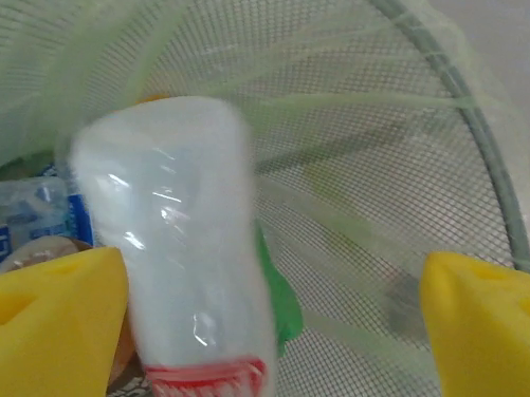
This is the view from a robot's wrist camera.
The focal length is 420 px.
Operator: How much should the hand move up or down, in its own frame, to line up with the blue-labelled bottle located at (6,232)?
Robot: down by 6.7 cm
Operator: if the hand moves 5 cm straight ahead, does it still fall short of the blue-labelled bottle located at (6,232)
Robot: yep
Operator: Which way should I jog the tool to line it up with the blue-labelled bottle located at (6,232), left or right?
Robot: left
